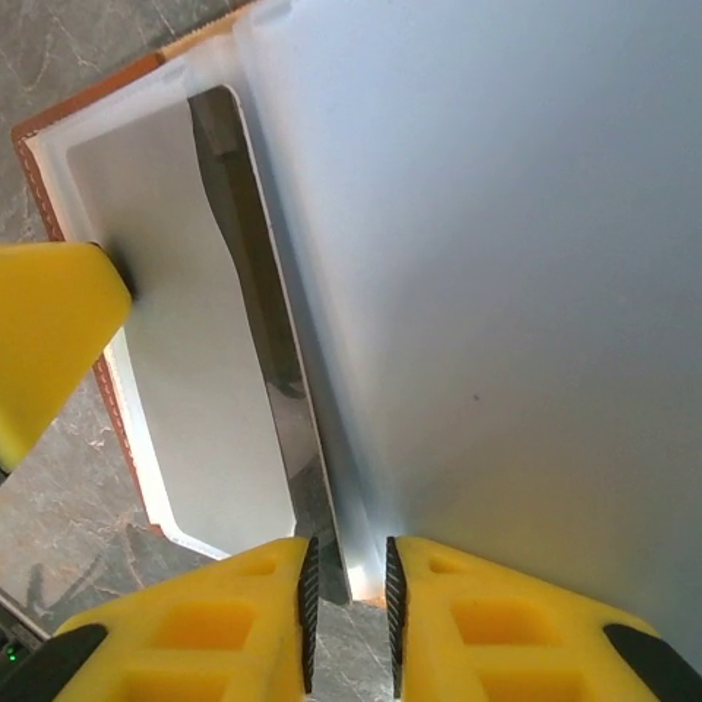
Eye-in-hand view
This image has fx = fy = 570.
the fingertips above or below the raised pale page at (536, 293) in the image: below
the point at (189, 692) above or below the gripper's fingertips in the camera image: below
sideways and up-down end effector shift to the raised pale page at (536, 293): 0.8 in to the right and 1.9 in up
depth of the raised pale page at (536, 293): 2.7 in
